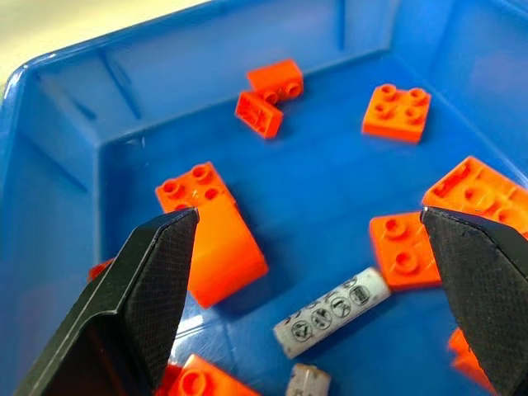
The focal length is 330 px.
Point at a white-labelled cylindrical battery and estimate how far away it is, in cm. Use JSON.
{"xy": [316, 321], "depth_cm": 12.9}
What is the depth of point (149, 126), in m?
0.217
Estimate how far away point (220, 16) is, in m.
0.183
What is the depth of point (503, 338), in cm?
6.8
